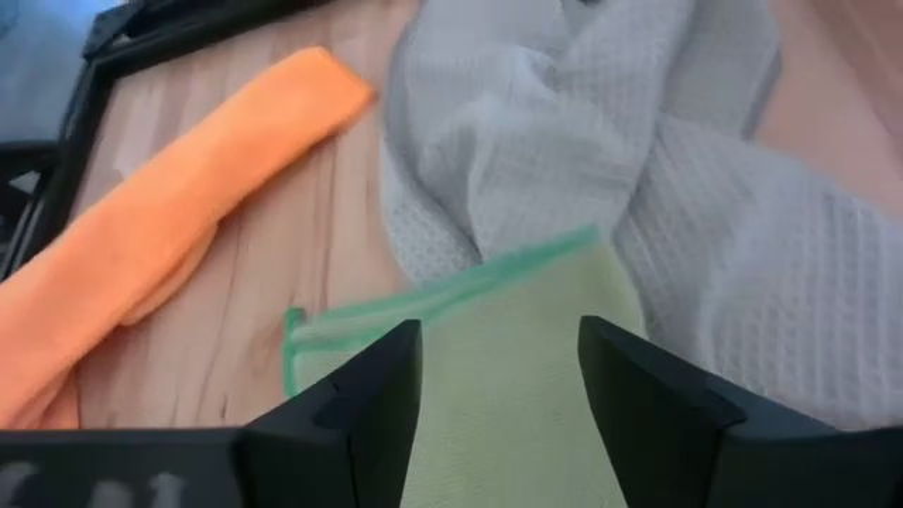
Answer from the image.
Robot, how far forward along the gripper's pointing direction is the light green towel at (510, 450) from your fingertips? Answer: 6.7 cm
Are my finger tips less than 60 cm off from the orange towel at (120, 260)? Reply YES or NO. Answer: YES
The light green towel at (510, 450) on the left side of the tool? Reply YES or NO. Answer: NO
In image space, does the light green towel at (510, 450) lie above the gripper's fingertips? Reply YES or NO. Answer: NO
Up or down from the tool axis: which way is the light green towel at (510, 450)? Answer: down
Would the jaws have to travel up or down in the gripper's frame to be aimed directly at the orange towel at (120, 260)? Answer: down
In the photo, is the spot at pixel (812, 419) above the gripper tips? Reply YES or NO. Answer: NO
